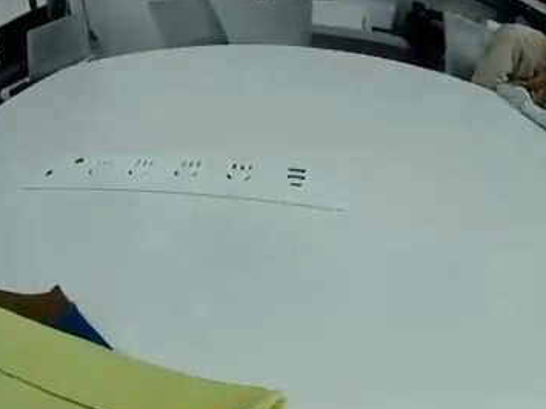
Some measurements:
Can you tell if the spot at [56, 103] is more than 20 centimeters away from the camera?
Yes
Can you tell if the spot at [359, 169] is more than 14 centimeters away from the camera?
Yes
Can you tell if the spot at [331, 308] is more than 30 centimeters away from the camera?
No
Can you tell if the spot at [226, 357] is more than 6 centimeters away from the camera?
Yes
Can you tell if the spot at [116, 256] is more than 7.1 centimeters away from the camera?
Yes
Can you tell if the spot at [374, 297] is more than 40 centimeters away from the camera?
No
